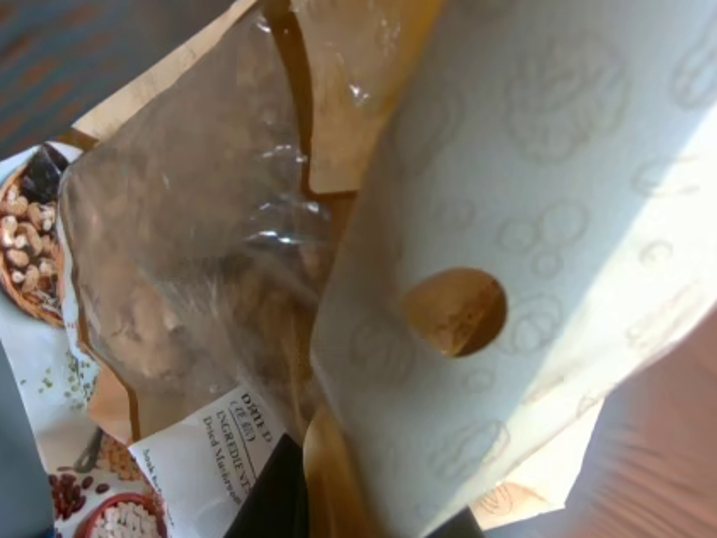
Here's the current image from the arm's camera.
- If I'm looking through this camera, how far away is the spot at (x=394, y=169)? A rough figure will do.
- 7 cm
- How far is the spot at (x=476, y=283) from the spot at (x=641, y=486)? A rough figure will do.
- 49 cm
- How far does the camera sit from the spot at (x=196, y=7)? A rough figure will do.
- 40 cm
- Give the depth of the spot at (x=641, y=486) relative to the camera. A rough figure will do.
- 46 cm
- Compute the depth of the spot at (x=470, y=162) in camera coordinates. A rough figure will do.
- 7 cm
